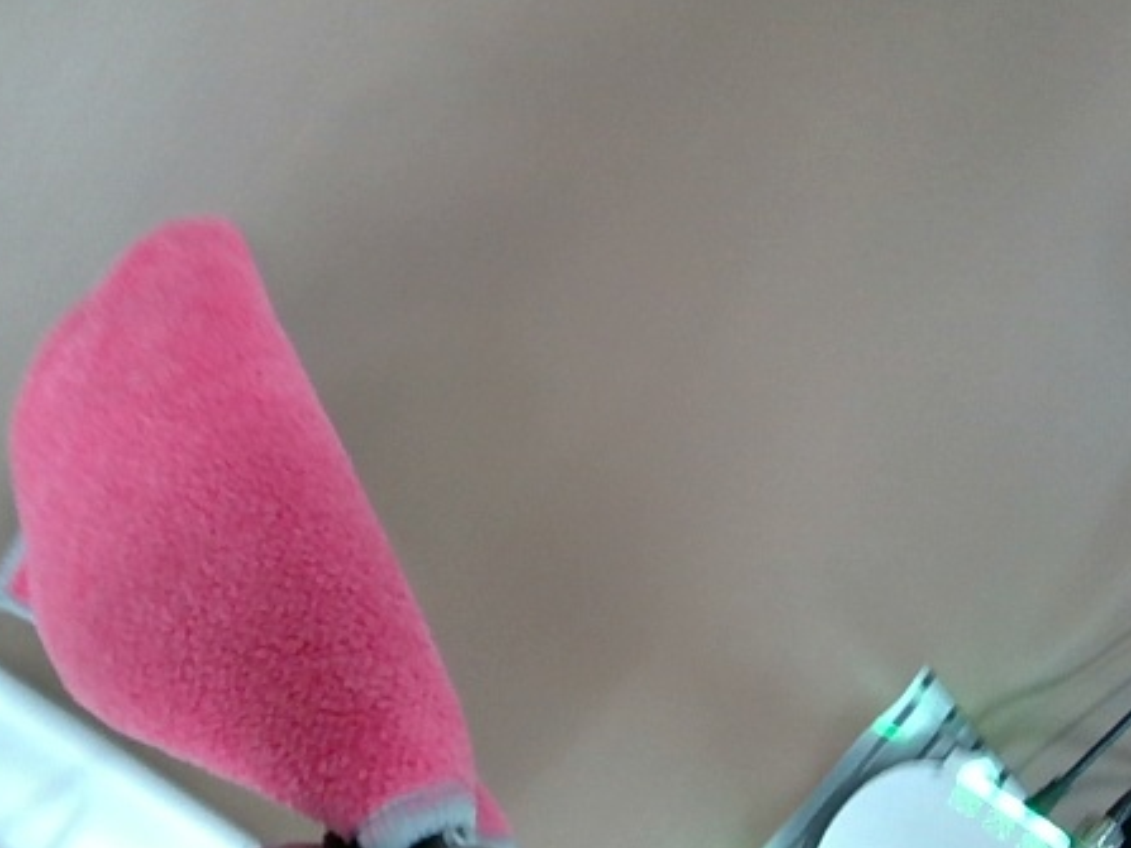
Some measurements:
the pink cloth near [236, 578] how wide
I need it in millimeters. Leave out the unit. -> 57
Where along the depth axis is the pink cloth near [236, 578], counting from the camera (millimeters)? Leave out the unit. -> 149
